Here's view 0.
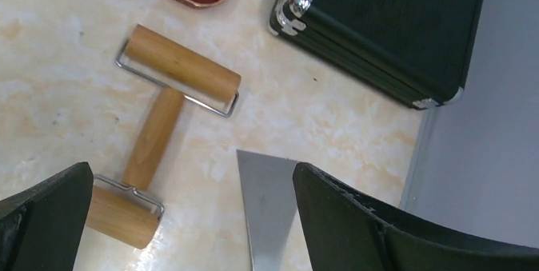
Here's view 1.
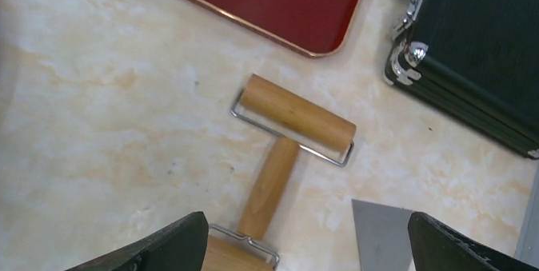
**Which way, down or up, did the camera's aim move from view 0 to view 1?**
up

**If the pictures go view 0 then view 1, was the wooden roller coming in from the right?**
no

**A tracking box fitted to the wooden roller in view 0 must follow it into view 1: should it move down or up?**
down

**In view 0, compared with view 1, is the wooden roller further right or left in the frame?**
left

